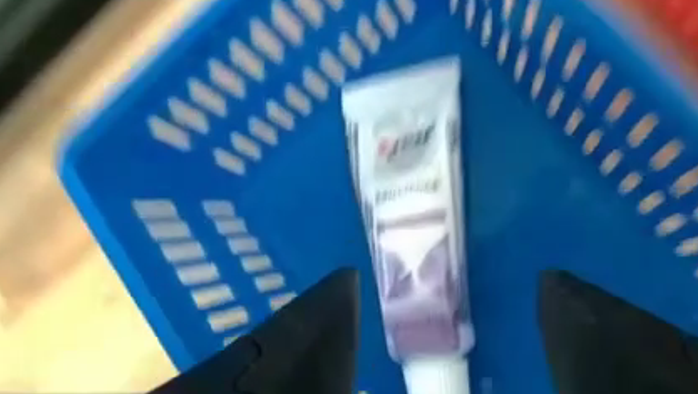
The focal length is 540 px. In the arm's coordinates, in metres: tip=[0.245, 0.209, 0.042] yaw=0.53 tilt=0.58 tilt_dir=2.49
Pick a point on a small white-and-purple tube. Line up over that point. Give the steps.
Small white-and-purple tube: pixel (412, 245)
Where the gripper would land: (471, 296)
Gap right in the picture ≈ -0.014 m
Gap up in the picture ≈ 0.013 m
Picture right, in the arm's axes = (cos(yaw), sin(yaw)) = (cos(0.53), sin(0.53)) = (0.863, 0.506)
Picture up, in the arm's axes = (-sin(yaw), cos(yaw)) = (-0.506, 0.863)
Move = gap right * picture right + gap up * picture up = -0.014 * (0.863, 0.506) + 0.013 * (-0.506, 0.863) = (-0.019, 0.004) m
Goal = tip + move = (0.245, 0.209) + (-0.019, 0.004) = (0.226, 0.213) m
Distance to move = sqrt((-0.019)^2 + 0.004^2) = 0.019 m
Lined up before moving (within 0.02 m)? 0.019 < 0.02, so yes
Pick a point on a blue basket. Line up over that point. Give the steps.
Blue basket: pixel (650, 245)
Where the gripper would land: (471, 296)
Gap right in the picture ≈ 0.046 m
Gap up in the picture ≈ 0.013 m
Picture right, in the arm's axes = (cos(yaw), sin(yaw)) = (cos(0.53), sin(0.53)) = (0.863, 0.506)
Picture up, in the arm's axes = (-sin(yaw), cos(yaw)) = (-0.506, 0.863)
Move = gap right * picture right + gap up * picture up = 0.046 * (0.863, 0.506) + 0.013 * (-0.506, 0.863) = (0.033, 0.034) m
Goal = tip + move = (0.245, 0.209) + (0.033, 0.034) = (0.278, 0.243) m
Distance to move = sqrt(0.033^2 + 0.034^2) = 0.047 m
Lined up before moving (within 0.02 m)? 0.047 >= 0.02, so no
